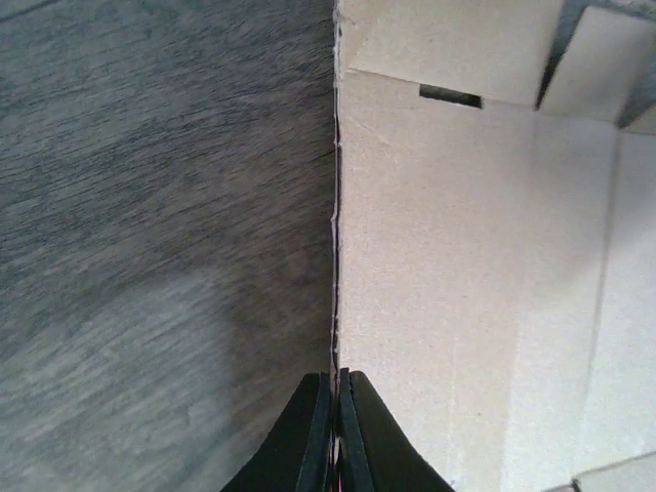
Operator: Give the depth of the spot at column 464, row 92 relative to the camera.
Robot: ~145 mm
Operator: is the spot at column 619, row 285 behind the spot at column 303, row 372 depth-wise
Robot: yes
Operator: If you measured straight from the spot at column 106, row 89 to the spot at column 303, row 372 with a ruler, what would you get?
Robot: ~108 mm
Operator: From the spot at column 464, row 92, how far is the spot at column 343, row 73?
Robot: ~47 mm
Operator: The spot at column 27, row 299 — depth?
Robot: ~110 mm
Operator: Check whether the spot at column 505, row 211 lies at a greater depth than the spot at column 343, row 73.
Robot: yes
Operator: For the log: distance between the spot at column 619, row 285 and the spot at column 505, row 211?
Robot: ~83 mm
